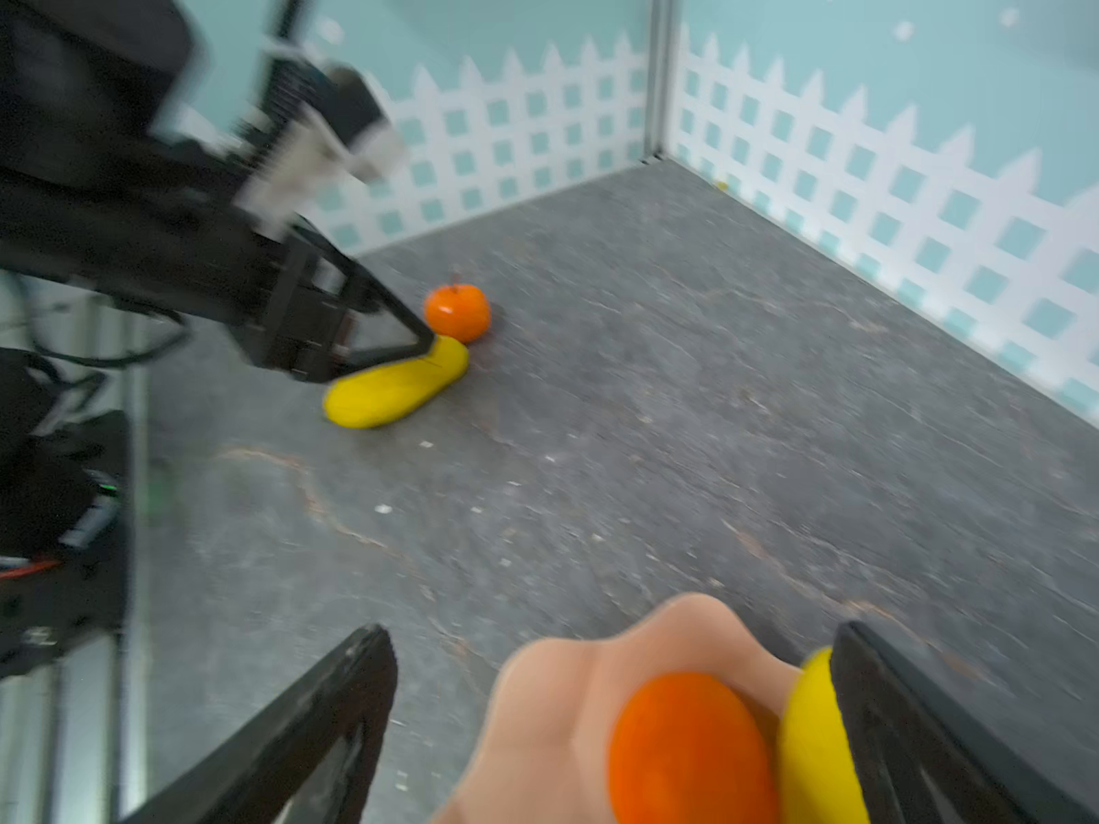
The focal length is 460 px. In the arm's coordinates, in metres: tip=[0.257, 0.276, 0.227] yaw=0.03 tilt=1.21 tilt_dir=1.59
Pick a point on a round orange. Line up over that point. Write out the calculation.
Round orange: at (689, 753)
Going straight down, the gripper lands at: (599, 775)
Error right in the image ≈ 0.038 m
Error up in the image ≈ 0.001 m
Image right, in the arm's axes = (cos(yaw), sin(yaw)) = (cos(0.03), sin(0.03)) = (1.000, 0.030)
Image up, in the arm's axes = (-sin(yaw), cos(yaw)) = (-0.030, 1.000)
Move = error right × image right + error up × image up = 0.038 × (1.000, 0.030) + 0.001 × (-0.030, 1.000) = (0.038, 0.002) m
New position = tip + move = (0.257, 0.276) + (0.038, 0.002) = (0.295, 0.278) m
Length of the move = √(0.038² + 0.002²) = 0.038 m
Already lined up (within 0.02 m)? 0.038 ≥ 0.02, so no
